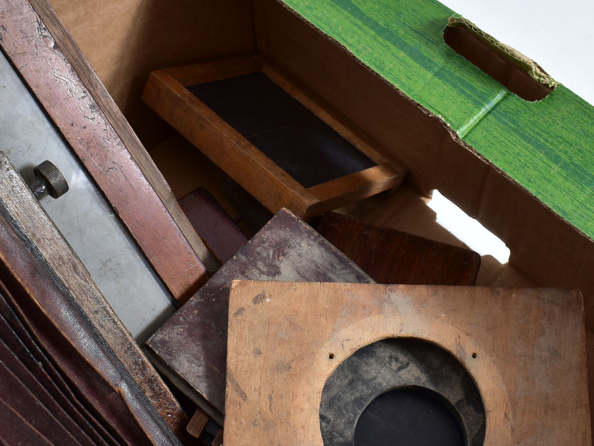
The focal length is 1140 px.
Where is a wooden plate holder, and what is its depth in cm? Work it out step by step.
Location: (248, 155)
Opposite edges: (147, 79), (377, 193)
Size in pixels = √((377 - 147)² + (193 - 79)²) = 257 px
Actual size ≈ 16.6 cm
Depth = focal length · actual size / size in pixels = 1140 · 16.6 / 257 = 73.6 cm
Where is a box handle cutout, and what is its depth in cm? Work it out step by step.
Location: (499, 61)
Opposite edges: (446, 26), (549, 92)
Size in pixels = √((549 - 446)² + (92 - 26)²) = 122 px
Actual size ≈ 6.9 cm
Depth = focal length · actual size / size in pixels = 1140 · 6.9 / 122 = 64.5 cm
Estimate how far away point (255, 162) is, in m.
0.724
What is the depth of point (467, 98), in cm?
62.6
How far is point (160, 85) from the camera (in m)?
0.760
